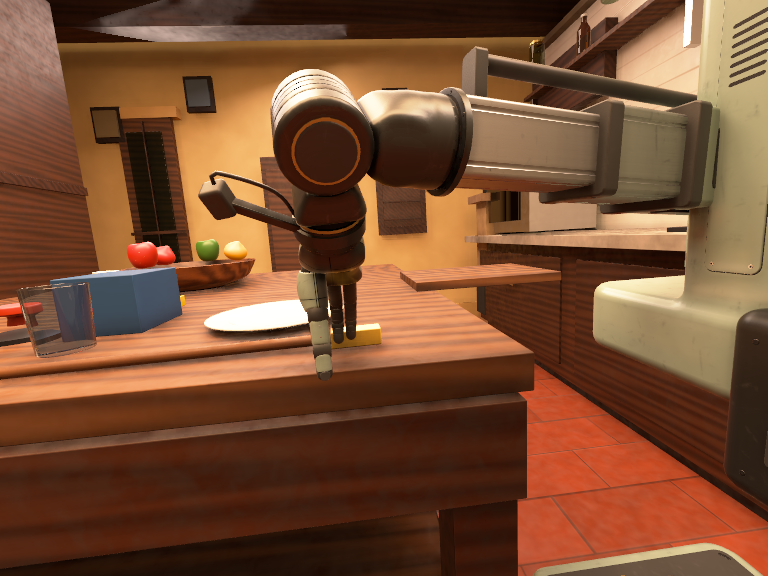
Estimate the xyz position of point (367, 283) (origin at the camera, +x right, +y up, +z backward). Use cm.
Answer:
(-5.4, 1.5, -113.3)

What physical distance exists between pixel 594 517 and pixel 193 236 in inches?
152.05

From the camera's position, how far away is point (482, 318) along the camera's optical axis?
11.459 ft

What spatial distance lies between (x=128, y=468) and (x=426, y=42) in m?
4.25

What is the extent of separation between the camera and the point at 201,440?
37.8 centimetres

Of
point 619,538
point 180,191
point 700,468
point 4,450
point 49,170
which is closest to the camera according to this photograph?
point 4,450

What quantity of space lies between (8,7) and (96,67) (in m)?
1.42

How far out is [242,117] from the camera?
3.50 metres

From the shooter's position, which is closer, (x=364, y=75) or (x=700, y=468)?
(x=700, y=468)

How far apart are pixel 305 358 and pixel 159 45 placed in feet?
14.06

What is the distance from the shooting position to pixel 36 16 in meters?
2.25

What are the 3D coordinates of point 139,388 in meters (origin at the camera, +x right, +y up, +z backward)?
(-0.273, -0.112, -0.389)

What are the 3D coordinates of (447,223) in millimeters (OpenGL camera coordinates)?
(704, 715, -3852)

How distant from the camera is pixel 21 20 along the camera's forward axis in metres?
2.14

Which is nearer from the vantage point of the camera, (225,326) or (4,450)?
(4,450)

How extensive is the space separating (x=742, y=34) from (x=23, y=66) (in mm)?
3314

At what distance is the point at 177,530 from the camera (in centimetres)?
39.0

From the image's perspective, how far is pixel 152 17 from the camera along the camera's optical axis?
2.67 metres

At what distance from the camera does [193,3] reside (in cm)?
268.0

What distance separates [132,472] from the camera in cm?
37.6

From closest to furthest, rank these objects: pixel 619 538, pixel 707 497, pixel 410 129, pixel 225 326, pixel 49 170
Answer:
pixel 410 129 → pixel 225 326 → pixel 619 538 → pixel 707 497 → pixel 49 170

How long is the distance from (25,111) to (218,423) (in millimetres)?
2910
